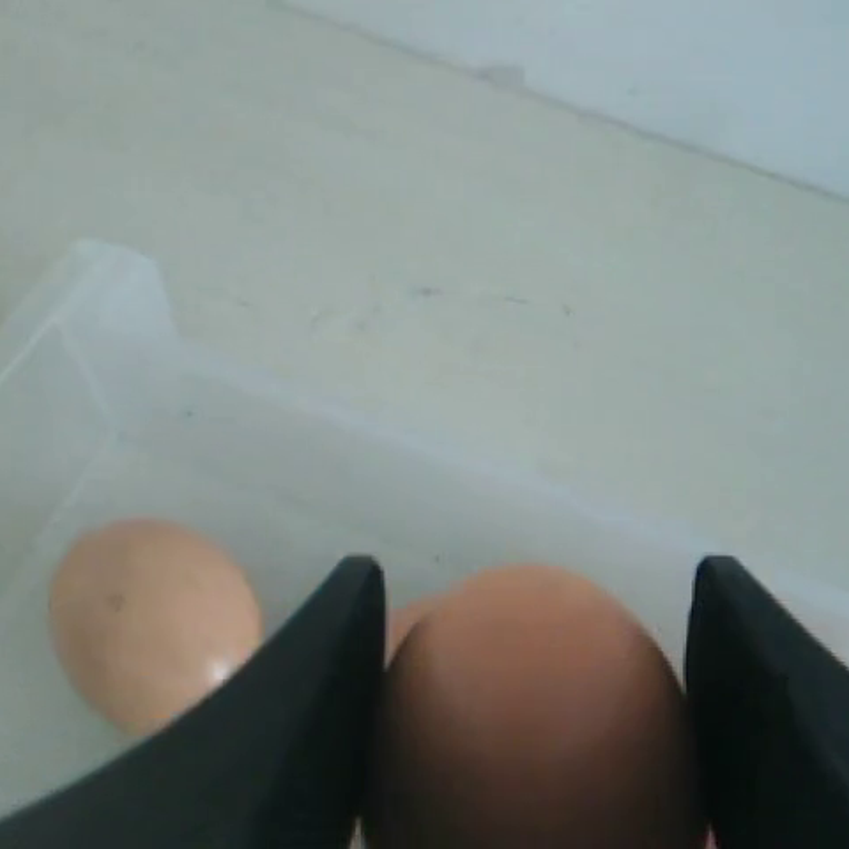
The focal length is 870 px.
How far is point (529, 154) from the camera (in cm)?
37.6
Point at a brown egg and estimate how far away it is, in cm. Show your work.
Pixel: (152, 611)
Opposite edges: (75, 687), (215, 547)
Apparent size = sqrt((215 - 75)^2 + (687 - 547)^2) = 198 px
True size ≈ 4.6 cm
Distance = focal length * true size / apparent size = 870 * 4.6 / 198 = 20.2 cm
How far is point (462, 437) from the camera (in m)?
0.296
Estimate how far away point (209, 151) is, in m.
0.352
